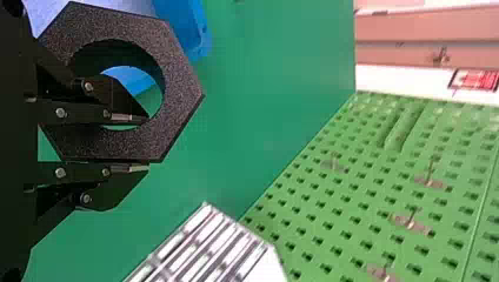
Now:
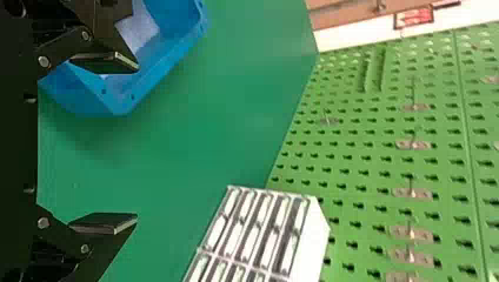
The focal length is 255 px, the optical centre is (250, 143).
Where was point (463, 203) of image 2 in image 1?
out of view
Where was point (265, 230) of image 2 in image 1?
[213, 262]
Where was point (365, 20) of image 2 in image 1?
[421, 67]
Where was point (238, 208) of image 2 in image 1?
[200, 229]
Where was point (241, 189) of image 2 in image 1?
[212, 210]
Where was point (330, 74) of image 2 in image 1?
[357, 116]
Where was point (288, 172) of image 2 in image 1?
[274, 205]
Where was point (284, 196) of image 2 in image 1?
[245, 234]
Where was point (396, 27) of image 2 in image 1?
[450, 85]
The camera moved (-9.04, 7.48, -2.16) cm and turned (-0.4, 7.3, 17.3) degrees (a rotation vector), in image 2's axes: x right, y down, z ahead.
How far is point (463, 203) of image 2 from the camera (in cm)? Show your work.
Match in image 1: out of view, so can't triangulate
Depth by eye ≈ 52.8 cm
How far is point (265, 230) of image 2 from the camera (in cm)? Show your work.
Match in image 1: (213, 262)
Lens distortion: small
With the camera's turn undone = (213, 262) rotated by (0.4, -7.3, -17.3) degrees = (218, 273)
Disparity in x = 218 - 265 = -47 px
Pixels from centre = 218 - 250 = -32 px
Depth = (focal length × move right - pixels from centre × move ahead) / disparity = (255 × (-9.04) - (-32) × (-2.16)) / (-47) = (-2305.2 - 69.12) / (-47) = -2374.32 / (-47) = 50.5 cm
